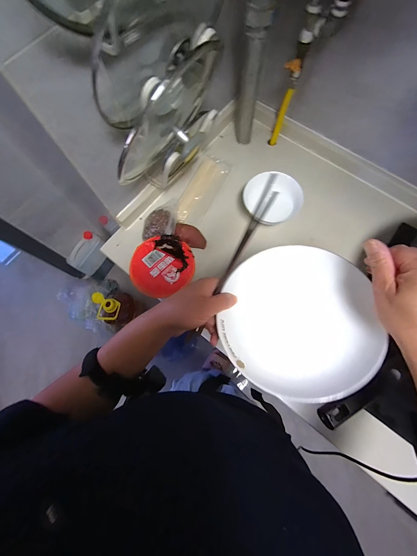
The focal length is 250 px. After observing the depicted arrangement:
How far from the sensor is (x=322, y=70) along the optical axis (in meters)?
0.550

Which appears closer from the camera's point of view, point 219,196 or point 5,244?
point 219,196

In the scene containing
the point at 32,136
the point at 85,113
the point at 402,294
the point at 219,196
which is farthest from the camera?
the point at 32,136

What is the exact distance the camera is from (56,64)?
0.329 meters

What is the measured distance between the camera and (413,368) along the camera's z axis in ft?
0.796

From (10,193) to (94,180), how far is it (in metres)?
0.613

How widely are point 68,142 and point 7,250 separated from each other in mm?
1631

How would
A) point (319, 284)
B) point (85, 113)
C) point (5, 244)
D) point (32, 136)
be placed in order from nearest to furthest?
point (319, 284) < point (85, 113) < point (32, 136) < point (5, 244)

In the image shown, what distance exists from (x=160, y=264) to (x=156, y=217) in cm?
12.0

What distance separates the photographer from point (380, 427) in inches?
19.23

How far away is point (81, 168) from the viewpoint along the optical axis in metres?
0.459

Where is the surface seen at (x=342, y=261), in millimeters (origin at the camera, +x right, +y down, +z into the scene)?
(179, -22, 330)

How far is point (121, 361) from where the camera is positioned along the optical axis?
325 millimetres

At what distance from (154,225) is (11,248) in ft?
5.155

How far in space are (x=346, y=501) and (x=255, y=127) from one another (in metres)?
1.589

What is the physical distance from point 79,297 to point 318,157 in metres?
1.237

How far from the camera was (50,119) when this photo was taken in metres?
0.369

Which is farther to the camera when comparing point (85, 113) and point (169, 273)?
point (169, 273)

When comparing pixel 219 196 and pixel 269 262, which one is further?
pixel 219 196

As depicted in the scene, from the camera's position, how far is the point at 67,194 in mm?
1013

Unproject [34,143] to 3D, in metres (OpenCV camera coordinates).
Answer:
(-0.591, -0.456, 0.838)

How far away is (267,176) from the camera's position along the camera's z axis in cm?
58.9

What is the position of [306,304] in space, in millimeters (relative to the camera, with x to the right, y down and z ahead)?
(134, 36, 338)
